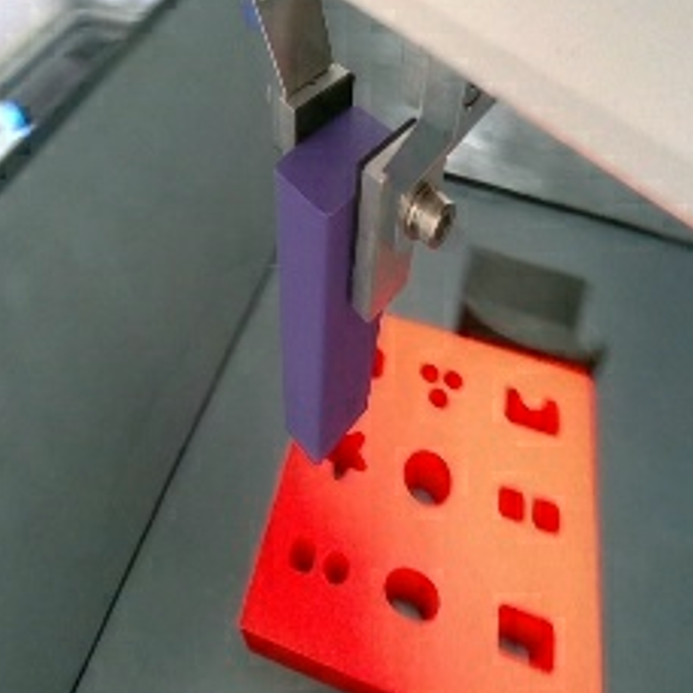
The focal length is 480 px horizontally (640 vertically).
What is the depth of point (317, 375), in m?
0.160
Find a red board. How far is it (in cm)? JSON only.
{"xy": [439, 569], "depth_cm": 32.9}
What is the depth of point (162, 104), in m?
0.462
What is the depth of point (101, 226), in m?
0.403
